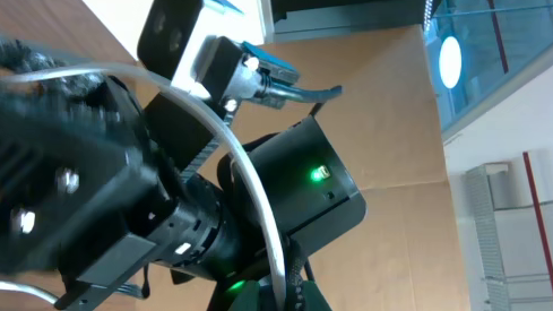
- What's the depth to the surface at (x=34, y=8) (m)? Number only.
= 0.614
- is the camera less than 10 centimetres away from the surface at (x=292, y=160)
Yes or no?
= no
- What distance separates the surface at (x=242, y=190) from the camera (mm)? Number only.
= 209
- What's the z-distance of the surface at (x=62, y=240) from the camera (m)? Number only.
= 0.132
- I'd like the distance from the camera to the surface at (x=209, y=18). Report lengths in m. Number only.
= 0.144
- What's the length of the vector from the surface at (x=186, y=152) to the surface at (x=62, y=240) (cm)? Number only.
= 6.9
